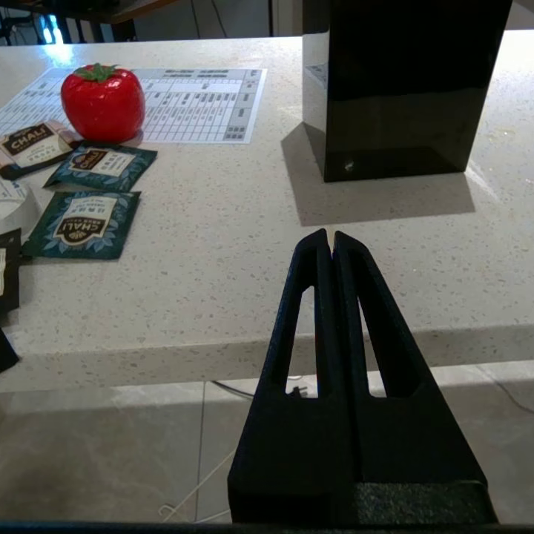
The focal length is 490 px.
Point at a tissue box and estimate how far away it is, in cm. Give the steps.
Location: (400, 82)
Opposite edges: (326, 91), (487, 91)
Span in the image = 487 − 326 = 161 px
True span ≈ 13.2 cm
Depth = focal length × true span / span in the image = 490 × 13.2 / 161 = 40.2 cm
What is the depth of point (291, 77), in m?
0.624
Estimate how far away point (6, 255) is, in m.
0.355
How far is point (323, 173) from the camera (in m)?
0.429
